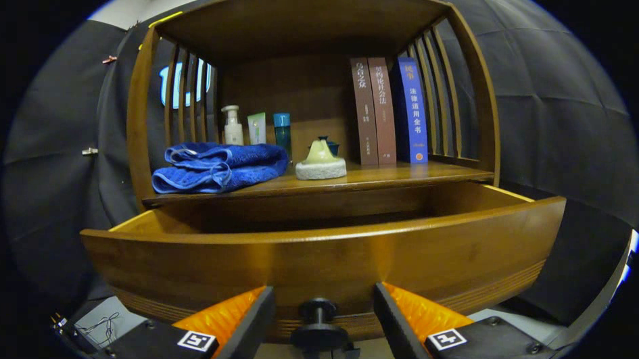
From this vantage point, how far off is the wooden drawer at pixel 320,264? In centimeters, please. Just the number. -> 13.0
Judging from the image, how far is the wooden drawer at pixel 320,264 from the countertop at pixel 374,178? In centimeters, please. Just the number. -> 17.6
Looking at this photo, would you say the spot at pixel 216,106 is nearer to the camera than the countertop at pixel 374,178? (Y/N) -> N
